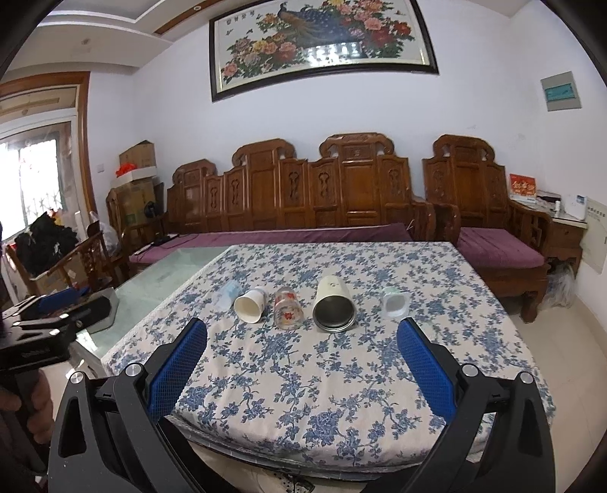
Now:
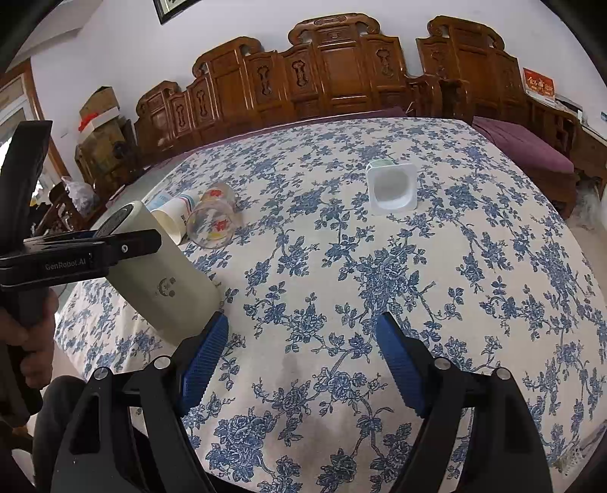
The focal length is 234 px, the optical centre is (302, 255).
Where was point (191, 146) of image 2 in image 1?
[218, 229]
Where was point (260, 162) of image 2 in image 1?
[303, 271]
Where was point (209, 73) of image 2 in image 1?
[246, 165]
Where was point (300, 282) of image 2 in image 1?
[347, 352]
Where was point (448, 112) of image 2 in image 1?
[439, 233]
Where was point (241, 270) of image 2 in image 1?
[310, 344]
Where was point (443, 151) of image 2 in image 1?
[430, 274]
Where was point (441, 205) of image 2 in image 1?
[422, 313]
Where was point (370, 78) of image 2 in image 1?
[381, 195]
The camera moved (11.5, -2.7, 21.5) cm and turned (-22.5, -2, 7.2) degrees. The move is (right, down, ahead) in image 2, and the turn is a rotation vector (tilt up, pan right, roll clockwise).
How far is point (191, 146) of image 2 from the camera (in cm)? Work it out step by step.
In image 1: (218, 229)
Lens distortion: too large to triangulate
Estimated depth: about 146.1 cm
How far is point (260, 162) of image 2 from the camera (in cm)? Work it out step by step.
In image 1: (303, 271)
Lens distortion: too large to triangulate
Estimated depth: about 51.0 cm
